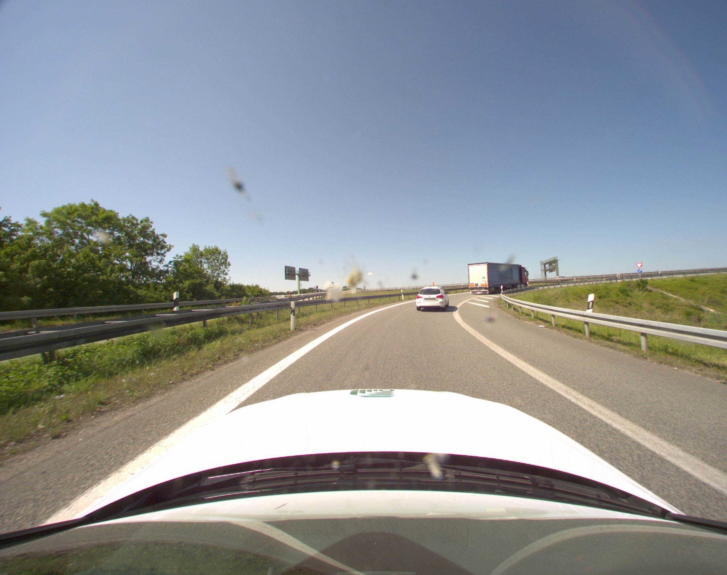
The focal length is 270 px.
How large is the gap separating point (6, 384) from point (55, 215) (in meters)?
27.3

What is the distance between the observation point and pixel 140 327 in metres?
6.03

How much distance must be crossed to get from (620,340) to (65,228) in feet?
121

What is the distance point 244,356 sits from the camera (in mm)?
6124

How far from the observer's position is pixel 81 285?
1573 centimetres

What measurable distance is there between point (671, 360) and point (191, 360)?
10255 mm

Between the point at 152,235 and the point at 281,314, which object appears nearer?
the point at 281,314

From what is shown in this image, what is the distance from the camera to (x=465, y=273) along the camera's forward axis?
116 feet

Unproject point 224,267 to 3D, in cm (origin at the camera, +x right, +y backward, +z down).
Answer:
(-1828, -3446, -225)

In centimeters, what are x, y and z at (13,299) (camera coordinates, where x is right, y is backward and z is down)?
(-1589, -1217, 60)

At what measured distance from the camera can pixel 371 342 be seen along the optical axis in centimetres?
768

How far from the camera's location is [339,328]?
10.2m

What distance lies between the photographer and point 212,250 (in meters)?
33.7

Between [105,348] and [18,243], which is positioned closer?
[105,348]

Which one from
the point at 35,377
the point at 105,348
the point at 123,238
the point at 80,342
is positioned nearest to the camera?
the point at 35,377

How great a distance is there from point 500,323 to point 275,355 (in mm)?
9058

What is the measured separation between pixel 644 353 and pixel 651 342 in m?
1.22

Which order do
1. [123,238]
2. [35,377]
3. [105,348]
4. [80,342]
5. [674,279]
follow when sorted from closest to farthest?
[35,377] → [80,342] → [105,348] → [123,238] → [674,279]

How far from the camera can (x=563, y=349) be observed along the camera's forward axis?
22.0 feet

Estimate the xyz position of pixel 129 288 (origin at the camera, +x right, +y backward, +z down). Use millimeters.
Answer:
(-16612, -18865, 203)

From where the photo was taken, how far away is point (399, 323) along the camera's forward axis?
11.7 m

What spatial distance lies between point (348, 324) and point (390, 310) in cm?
662

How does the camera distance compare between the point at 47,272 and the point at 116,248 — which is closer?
the point at 47,272
